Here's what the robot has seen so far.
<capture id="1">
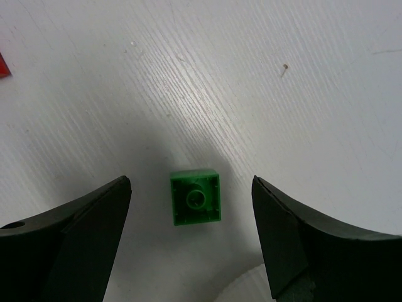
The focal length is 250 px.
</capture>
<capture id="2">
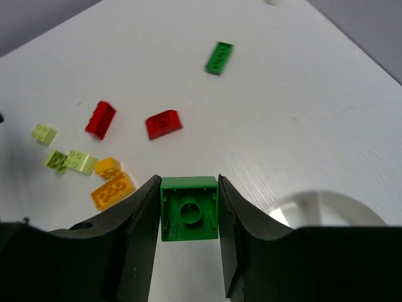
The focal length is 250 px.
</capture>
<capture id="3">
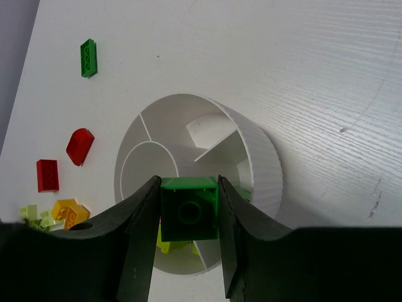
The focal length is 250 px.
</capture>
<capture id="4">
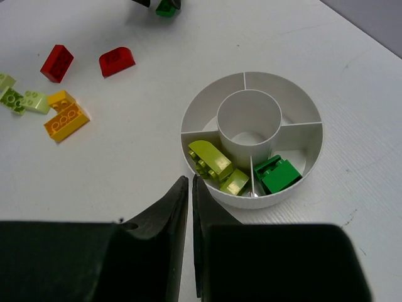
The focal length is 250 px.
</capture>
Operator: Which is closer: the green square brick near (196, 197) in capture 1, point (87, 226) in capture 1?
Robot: point (87, 226) in capture 1
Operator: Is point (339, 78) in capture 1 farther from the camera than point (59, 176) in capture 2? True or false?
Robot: false
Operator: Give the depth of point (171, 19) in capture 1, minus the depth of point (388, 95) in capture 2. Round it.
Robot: -22 cm
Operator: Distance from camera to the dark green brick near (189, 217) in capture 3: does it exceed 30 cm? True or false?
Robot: false
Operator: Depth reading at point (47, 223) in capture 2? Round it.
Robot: 42 cm
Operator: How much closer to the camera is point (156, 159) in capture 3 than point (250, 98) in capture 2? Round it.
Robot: 21 cm
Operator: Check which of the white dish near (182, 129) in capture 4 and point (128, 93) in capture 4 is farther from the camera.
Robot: point (128, 93) in capture 4
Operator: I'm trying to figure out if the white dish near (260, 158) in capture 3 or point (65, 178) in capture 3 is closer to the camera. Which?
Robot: the white dish near (260, 158) in capture 3
